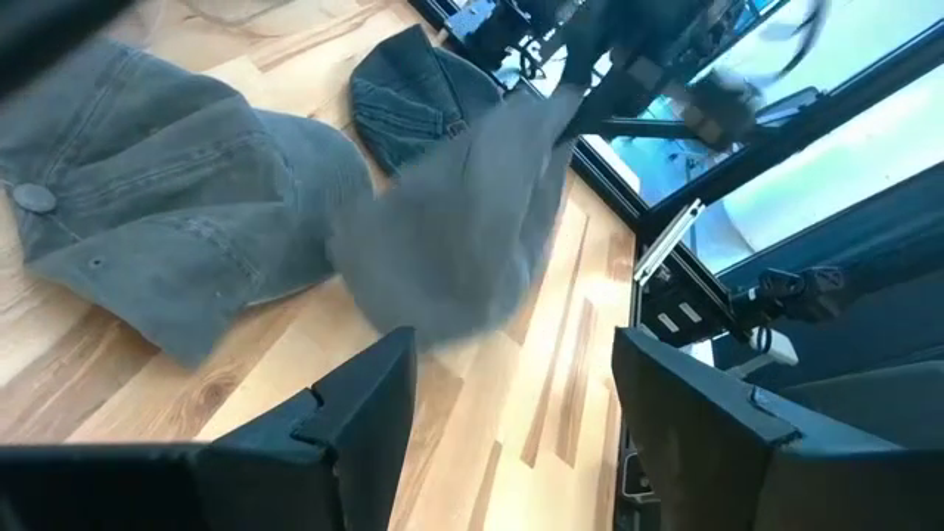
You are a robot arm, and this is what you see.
Q: which way sideways does the top button seen at (34, 198) need to go in the picture to line up with the gripper?
A: right
Q: Given the top button seen at (34, 198), is the fabric seen at (437, 245) left or right of it in the image?
A: right
Q: In the frame, is the grey hat seen at (179, 189) left or right of the gripper jaws?
A: left
